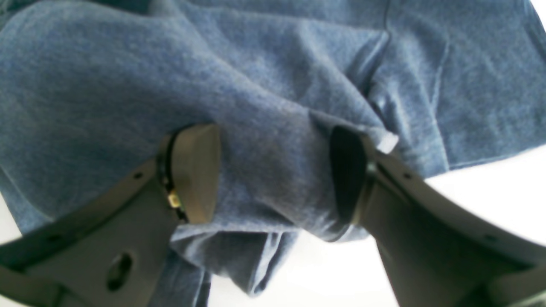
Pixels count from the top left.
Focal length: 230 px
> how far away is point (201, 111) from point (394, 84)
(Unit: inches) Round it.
approx. 4 in
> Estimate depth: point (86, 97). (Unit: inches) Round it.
approx. 4 in
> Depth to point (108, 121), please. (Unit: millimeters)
approx. 114 mm
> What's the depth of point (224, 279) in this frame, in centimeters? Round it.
approx. 14 cm
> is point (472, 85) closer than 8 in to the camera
yes
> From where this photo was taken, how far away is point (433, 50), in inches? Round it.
approx. 6 in
